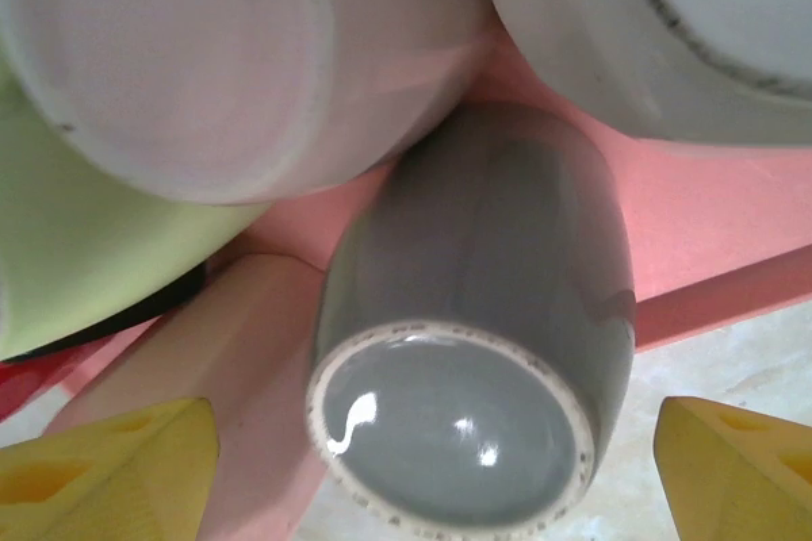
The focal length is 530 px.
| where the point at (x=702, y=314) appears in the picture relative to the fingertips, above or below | above |
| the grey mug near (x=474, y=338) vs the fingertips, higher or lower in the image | higher |
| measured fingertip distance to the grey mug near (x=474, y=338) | 2.1 centimetres |
